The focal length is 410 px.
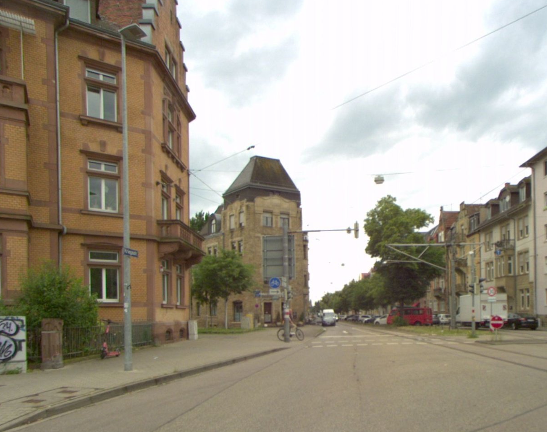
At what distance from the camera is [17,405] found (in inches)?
289

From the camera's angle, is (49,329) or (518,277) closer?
(49,329)

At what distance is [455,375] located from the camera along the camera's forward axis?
9445 millimetres

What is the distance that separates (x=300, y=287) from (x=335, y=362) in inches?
1507

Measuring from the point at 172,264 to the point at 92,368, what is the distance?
30.9 feet

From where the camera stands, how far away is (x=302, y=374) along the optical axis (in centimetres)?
1058

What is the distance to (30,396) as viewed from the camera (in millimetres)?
8123

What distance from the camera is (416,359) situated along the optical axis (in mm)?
13033

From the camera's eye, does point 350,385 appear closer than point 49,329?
Yes

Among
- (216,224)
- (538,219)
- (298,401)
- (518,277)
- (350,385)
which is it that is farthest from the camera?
(216,224)

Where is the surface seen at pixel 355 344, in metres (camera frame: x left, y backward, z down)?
(-4.36, -20.51, 6.67)

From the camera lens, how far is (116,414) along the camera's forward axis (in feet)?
22.9

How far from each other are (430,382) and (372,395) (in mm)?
2047

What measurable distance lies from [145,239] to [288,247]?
7282mm

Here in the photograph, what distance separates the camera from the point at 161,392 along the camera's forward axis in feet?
28.9

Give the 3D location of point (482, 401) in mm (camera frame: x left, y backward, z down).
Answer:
(-3834, -6595, 3288)

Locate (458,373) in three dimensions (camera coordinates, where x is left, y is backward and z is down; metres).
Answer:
(-4.90, -9.79, 4.05)

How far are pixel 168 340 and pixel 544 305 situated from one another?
32.8 m

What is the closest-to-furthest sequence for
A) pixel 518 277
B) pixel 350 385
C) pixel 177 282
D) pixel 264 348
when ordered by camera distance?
pixel 350 385
pixel 264 348
pixel 177 282
pixel 518 277

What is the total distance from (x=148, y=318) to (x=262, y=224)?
3366cm

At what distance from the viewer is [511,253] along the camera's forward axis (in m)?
40.1

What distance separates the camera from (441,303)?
62.0 metres

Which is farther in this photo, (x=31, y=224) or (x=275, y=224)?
(x=275, y=224)
